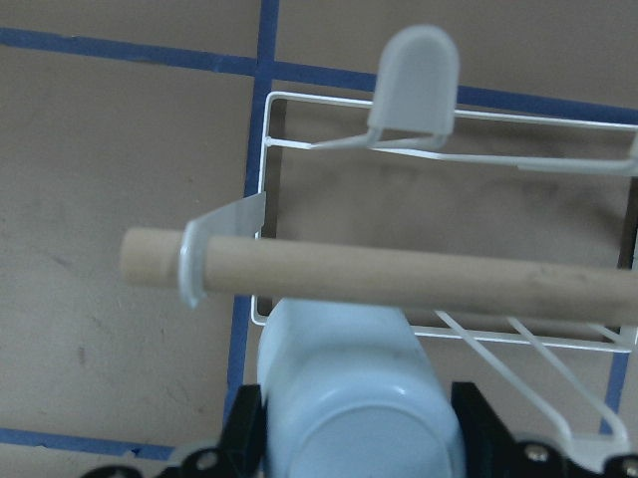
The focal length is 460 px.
Is the surface at (x=267, y=20) more than 0.2 m from where the picture was taken? Reply YES or NO.

YES

Let me know the depth of the surface at (x=288, y=423). A rough figure will do. Tell me briefly.

Roughly 0.12 m.

Order the surface at (x=389, y=364) and the surface at (x=55, y=353) by distance to the camera: which is closest? Answer in a sentence.

The closer one is the surface at (x=389, y=364).

how far is it the surface at (x=503, y=415) to the surface at (x=584, y=59)
A rough figure will do. Tell me briefly.

About 0.22 m, straight-line.

